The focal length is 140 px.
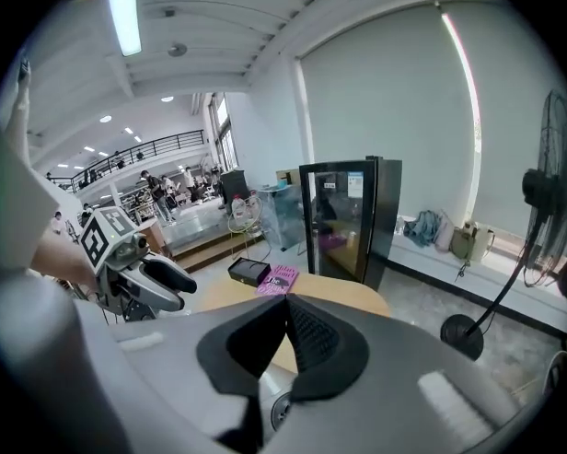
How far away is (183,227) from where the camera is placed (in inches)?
103.31

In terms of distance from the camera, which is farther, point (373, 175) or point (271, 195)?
point (271, 195)

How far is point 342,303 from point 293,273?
0.32 metres

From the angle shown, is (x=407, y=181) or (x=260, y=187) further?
(x=260, y=187)

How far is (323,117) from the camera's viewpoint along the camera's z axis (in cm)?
135.6

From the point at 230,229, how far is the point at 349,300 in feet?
6.53

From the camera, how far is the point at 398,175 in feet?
1.93

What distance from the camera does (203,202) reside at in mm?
5020

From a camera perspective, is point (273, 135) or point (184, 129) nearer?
point (273, 135)

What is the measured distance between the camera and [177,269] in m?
0.22

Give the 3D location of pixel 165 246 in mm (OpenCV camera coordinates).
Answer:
(-1883, 310, 1835)

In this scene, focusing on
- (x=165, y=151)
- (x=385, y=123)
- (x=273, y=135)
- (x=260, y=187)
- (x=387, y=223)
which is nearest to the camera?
(x=387, y=223)

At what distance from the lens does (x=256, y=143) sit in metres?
2.34

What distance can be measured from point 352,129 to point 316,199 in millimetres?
1116

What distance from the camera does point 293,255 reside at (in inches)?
68.86

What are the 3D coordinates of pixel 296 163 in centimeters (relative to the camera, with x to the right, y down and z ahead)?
(17.8, -85.9, 177.9)

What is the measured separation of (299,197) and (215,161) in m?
5.22

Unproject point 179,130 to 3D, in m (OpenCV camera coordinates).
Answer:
(-4.626, -4.278, 4.626)

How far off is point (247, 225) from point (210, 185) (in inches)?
173.33

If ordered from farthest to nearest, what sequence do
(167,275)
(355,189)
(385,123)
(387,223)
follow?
(385,123)
(387,223)
(355,189)
(167,275)

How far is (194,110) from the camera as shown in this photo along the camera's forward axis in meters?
4.45

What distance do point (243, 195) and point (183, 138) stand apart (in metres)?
5.38

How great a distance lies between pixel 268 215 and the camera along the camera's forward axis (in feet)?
5.96
